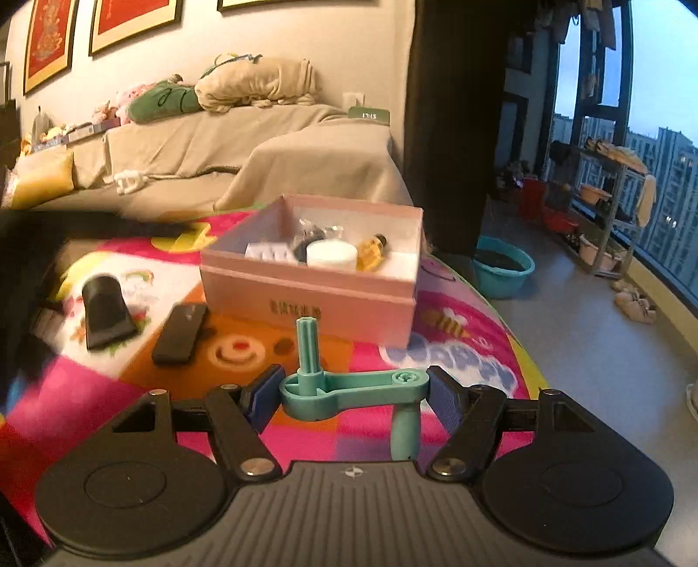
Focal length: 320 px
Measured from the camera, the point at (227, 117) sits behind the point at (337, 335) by 75.9 centimetres.
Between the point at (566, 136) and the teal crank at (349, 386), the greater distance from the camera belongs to the point at (566, 136).
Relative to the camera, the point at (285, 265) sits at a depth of 26.3 centimetres.
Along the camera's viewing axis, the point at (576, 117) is 216.7 centimetres out.
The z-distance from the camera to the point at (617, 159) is 135.2 centimetres.
